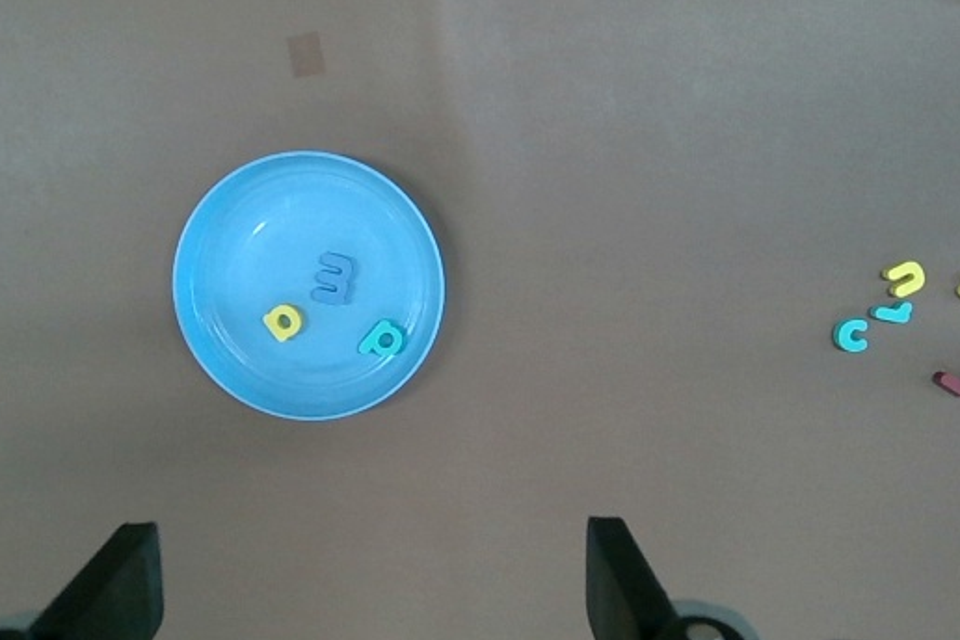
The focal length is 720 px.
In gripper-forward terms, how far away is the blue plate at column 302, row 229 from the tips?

37.7 cm.

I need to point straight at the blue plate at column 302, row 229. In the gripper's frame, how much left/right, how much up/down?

Left: 8.0 cm / up: 5.3 cm.

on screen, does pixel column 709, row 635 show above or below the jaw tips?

Below.

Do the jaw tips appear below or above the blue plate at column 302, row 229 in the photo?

Below.

